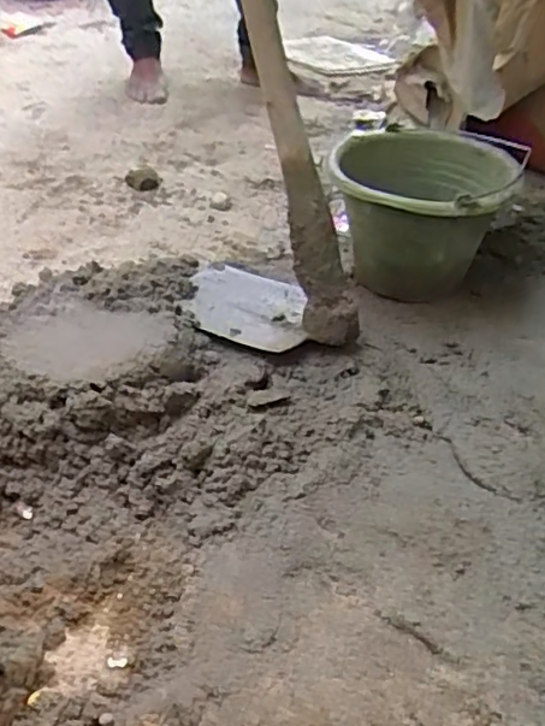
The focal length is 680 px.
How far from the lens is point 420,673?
1.725ft

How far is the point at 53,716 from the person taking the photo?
1.646ft

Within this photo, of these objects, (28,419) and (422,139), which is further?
(422,139)

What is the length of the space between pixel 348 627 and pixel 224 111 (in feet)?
4.39

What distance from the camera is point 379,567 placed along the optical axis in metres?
0.61

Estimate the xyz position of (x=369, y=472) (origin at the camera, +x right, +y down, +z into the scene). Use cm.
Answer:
(10.1, 11.4, 69.5)

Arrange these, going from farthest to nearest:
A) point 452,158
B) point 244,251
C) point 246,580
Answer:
point 244,251
point 452,158
point 246,580

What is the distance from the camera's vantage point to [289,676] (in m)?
0.52

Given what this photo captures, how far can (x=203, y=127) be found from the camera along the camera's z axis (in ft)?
5.07

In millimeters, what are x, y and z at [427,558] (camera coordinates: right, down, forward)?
(144, 182, 617)

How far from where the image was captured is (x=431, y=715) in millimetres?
498

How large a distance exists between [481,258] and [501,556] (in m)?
0.56

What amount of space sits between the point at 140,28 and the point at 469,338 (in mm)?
1137

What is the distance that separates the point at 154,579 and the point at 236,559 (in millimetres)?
73

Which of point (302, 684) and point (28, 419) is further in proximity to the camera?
point (28, 419)

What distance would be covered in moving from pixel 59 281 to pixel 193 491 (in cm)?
39.9

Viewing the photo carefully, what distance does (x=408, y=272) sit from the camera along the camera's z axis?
3.055 ft

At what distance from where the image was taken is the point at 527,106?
1077 millimetres

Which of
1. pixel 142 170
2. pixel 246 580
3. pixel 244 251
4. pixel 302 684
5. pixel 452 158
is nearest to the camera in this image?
pixel 302 684

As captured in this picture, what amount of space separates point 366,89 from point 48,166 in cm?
97.4

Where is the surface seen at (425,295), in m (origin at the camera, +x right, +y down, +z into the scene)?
(0.218, -0.095, 0.969)

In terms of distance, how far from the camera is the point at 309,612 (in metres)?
0.57

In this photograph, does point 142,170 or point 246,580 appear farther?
point 142,170
